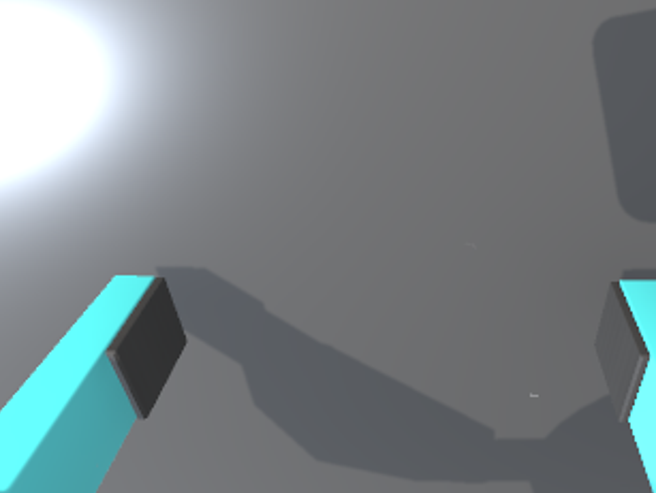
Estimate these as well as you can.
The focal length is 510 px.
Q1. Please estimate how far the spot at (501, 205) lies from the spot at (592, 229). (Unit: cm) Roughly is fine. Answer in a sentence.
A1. The vector from the spot at (501, 205) to the spot at (592, 229) has a length of 2 cm.

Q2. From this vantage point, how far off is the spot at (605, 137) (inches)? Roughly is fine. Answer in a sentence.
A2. Seen from the camera, the spot at (605, 137) lies at a depth of 4 in.

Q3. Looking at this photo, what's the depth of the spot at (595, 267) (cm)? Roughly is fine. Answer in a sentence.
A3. Relative to the camera, the spot at (595, 267) sits at a depth of 11 cm.

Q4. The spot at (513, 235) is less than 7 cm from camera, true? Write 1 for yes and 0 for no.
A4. 0

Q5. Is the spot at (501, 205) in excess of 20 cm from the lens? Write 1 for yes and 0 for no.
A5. 0

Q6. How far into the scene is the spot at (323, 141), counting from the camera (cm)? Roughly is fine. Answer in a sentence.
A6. Looking through the camera, the spot at (323, 141) is about 10 cm away.

